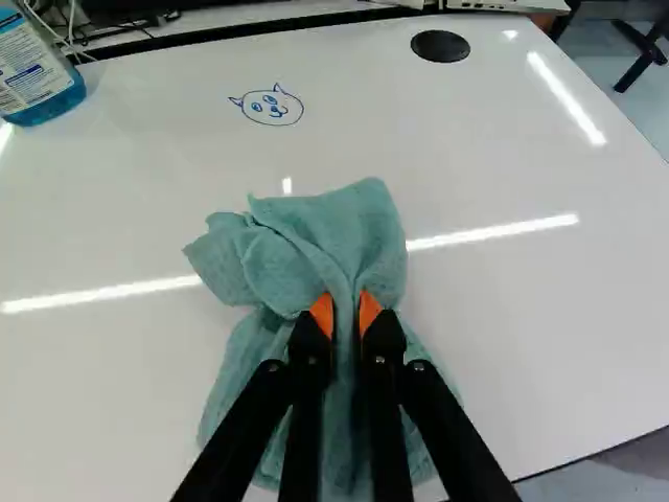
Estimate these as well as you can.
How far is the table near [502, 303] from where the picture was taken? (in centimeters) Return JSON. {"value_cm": 22}
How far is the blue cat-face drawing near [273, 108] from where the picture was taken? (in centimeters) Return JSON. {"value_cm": 32}
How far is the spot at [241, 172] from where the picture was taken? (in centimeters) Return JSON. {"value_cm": 28}
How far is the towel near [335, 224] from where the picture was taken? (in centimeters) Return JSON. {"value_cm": 19}
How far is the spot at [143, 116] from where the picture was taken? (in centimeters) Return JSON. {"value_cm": 32}
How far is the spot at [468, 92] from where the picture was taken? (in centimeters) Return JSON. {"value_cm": 33}
